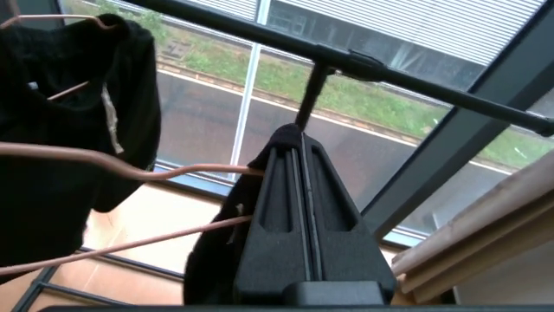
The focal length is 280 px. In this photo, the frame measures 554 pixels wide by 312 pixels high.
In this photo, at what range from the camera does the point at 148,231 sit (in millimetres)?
1282

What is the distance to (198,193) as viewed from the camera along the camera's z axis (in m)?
1.48
